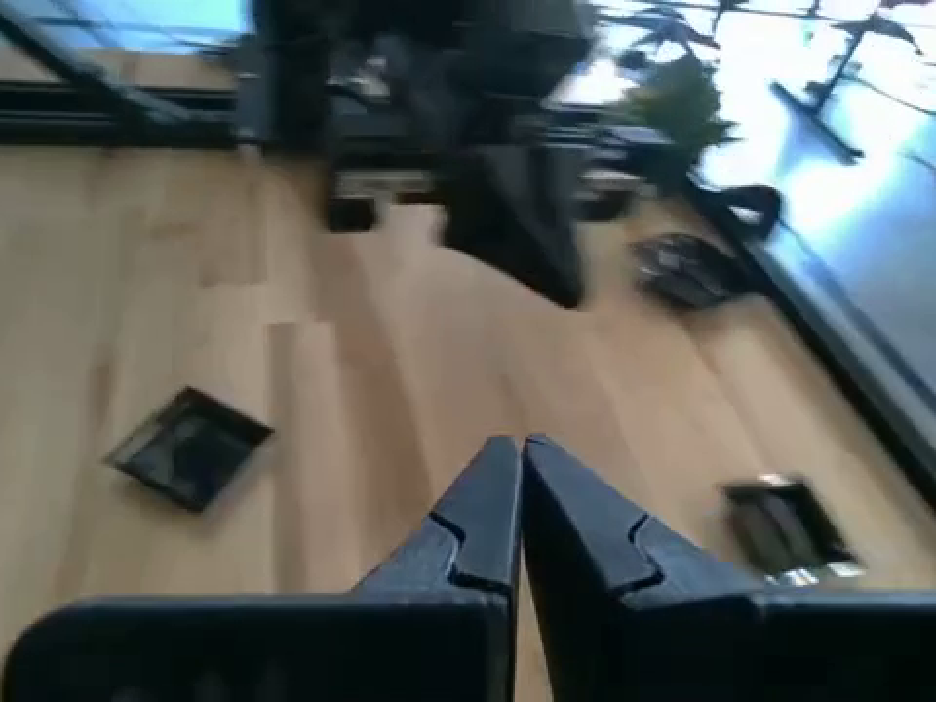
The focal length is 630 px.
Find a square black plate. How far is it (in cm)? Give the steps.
Pixel: (194, 441)
Edges: (152, 486), (224, 404)
Span in pixels = sqrt((224 - 152)^2 + (486 - 404)^2) = 109 px
True span ≈ 5.7 cm
Distance from the camera = focal length * true span / span in pixels = 630 * 5.7 / 109 = 32.9 cm
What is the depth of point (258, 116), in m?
0.551
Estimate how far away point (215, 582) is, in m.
0.309
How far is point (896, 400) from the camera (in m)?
0.452
